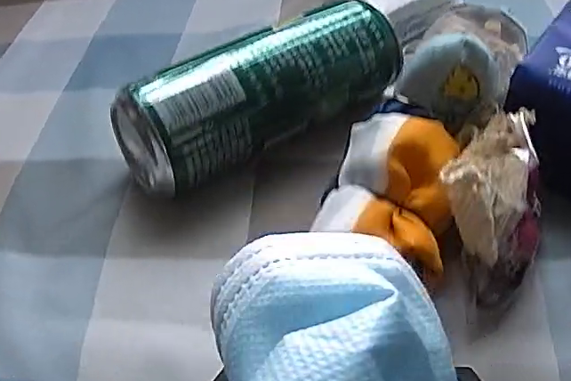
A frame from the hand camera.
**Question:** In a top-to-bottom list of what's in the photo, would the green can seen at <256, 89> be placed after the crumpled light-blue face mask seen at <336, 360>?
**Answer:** no

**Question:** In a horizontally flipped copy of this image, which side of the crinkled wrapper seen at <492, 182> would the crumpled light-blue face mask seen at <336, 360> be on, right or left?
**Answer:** right

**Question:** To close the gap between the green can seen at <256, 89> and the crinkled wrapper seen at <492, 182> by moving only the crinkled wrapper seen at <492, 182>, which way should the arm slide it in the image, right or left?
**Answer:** left

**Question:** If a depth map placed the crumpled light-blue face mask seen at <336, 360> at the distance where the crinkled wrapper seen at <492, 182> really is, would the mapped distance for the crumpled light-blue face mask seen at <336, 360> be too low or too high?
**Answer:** too high

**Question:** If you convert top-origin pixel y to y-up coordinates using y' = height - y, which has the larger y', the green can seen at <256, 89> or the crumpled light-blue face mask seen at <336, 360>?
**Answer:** the green can

